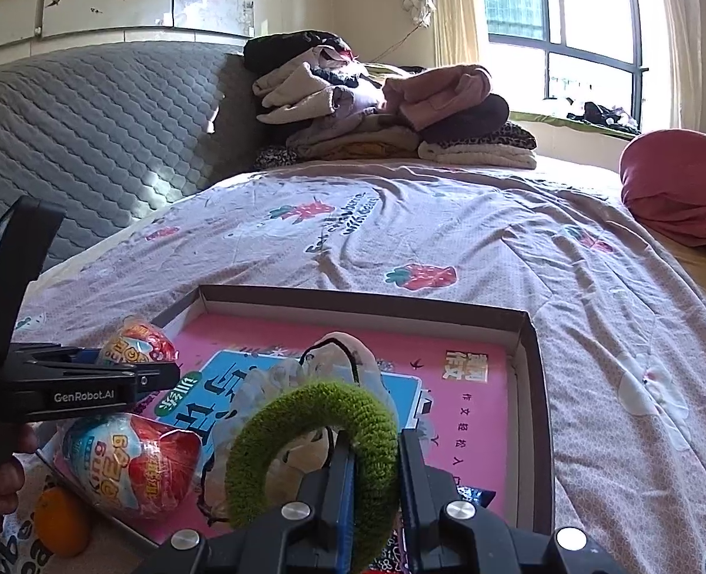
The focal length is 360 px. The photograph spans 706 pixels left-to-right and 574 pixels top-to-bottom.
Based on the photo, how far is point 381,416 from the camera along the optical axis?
0.110m

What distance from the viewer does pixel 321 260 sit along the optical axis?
16.64 inches

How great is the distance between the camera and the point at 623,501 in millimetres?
123

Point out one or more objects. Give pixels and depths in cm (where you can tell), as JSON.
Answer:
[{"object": "green knitted ring", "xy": [317, 453]}, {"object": "egg", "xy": [136, 346], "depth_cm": 20.9}, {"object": "cream scrunchie", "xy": [289, 378]}, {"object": "box", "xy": [360, 299], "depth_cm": 29.2}, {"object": "orange", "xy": [61, 519]}]

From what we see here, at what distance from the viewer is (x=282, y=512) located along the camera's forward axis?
0.071 meters

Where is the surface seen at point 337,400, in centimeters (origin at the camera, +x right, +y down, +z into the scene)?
(-0.5, 3.8, 11.7)

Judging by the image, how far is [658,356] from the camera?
22.4 cm

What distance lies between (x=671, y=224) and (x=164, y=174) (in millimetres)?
1247

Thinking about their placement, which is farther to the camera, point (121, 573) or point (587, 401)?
point (587, 401)

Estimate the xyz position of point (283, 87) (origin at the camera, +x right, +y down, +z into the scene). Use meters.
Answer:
(-0.263, -0.747, 1.181)

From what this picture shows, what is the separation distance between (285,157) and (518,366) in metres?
1.225

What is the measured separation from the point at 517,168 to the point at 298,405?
1122 millimetres

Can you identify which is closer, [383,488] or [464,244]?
[383,488]

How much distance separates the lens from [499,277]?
36.0cm

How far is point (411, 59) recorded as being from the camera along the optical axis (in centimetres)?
225.5

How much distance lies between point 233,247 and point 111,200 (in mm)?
558

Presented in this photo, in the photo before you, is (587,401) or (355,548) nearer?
(355,548)

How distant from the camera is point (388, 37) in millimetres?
2225
